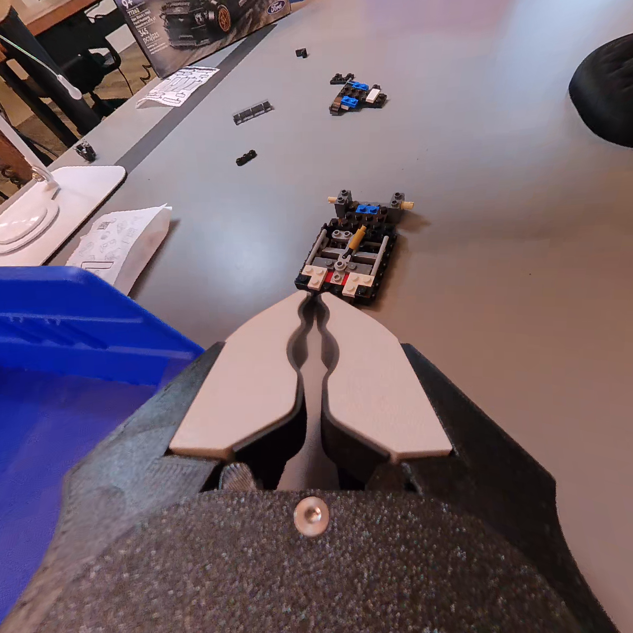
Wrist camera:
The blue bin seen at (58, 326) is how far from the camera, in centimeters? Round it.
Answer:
14
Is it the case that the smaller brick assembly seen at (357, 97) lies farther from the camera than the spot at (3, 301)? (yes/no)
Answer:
Yes.
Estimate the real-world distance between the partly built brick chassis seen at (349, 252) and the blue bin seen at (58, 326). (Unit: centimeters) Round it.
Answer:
16
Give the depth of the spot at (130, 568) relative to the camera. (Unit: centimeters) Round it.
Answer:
4
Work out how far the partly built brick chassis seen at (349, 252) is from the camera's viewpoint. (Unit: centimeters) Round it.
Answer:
19
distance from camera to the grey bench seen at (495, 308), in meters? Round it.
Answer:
0.16
